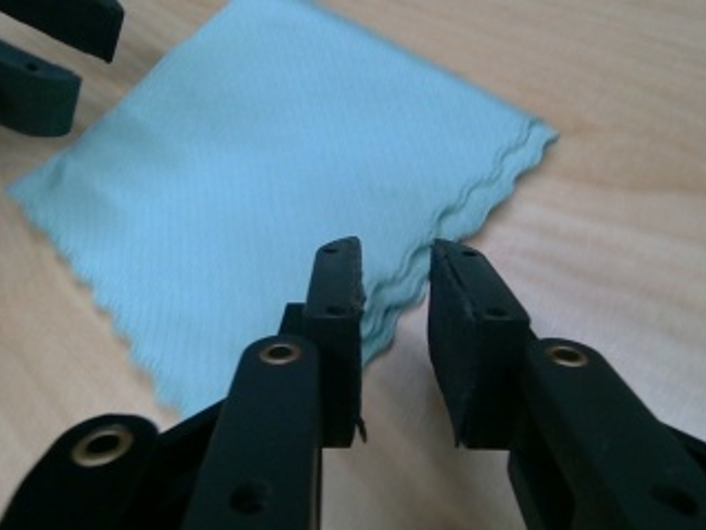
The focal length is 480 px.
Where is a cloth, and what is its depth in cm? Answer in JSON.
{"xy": [294, 138], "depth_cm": 16.5}
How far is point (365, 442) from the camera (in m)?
0.109
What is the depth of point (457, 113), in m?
0.159
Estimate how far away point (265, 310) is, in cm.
12.1
